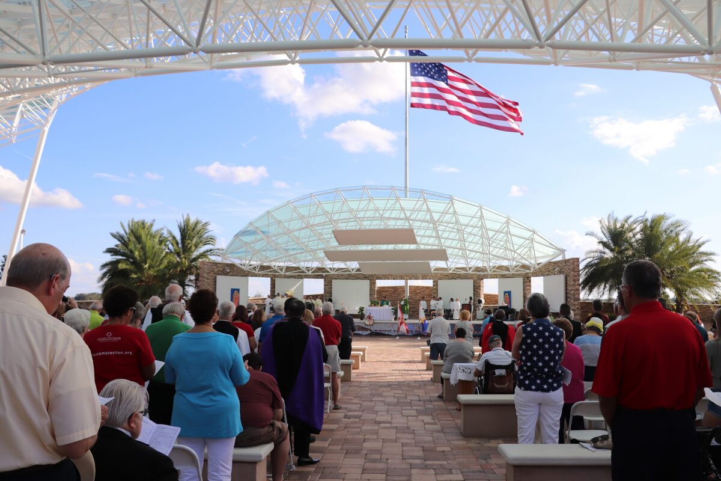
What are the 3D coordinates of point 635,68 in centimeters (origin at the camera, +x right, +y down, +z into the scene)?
(522, -326, 1062)

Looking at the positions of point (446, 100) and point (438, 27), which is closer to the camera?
point (438, 27)

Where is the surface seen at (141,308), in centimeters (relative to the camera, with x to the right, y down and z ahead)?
(-209, 65, 534)

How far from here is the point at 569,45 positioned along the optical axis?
771 cm

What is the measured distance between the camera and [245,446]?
4.29 meters

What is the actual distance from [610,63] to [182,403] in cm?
990

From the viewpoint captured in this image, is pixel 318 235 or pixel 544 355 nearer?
pixel 544 355

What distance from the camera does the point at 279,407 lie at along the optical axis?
14.6 feet

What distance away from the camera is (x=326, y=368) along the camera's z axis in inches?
326

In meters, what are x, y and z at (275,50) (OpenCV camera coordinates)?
(-1.25, -2.80, 8.23)

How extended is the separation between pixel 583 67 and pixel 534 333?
7.47 meters

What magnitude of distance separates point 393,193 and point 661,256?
38.5 feet

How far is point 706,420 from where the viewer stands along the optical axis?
3607 millimetres

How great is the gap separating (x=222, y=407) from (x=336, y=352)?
18.2ft

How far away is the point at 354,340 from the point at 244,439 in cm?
2182

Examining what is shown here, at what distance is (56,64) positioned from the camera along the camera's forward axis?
863 centimetres

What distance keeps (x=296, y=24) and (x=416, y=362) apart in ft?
35.9

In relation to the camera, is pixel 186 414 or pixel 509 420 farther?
pixel 509 420

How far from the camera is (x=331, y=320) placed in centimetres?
909

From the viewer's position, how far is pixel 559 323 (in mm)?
6586

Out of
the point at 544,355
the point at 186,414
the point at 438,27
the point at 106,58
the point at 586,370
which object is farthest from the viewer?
the point at 438,27

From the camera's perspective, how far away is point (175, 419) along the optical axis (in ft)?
12.1

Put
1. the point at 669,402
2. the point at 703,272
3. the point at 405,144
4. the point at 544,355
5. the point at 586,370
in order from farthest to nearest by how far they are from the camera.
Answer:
the point at 405,144
the point at 703,272
the point at 586,370
the point at 544,355
the point at 669,402
